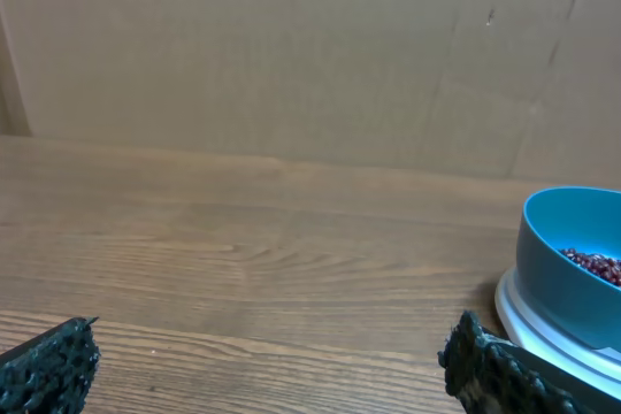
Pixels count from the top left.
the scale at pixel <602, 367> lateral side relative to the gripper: right
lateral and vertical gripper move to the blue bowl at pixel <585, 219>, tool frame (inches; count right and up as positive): 11, -3
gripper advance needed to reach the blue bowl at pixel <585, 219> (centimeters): 23
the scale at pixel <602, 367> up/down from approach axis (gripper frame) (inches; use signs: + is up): -5
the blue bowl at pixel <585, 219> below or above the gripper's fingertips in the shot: above
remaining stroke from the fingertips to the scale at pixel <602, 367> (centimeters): 11
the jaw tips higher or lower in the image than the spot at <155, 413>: higher
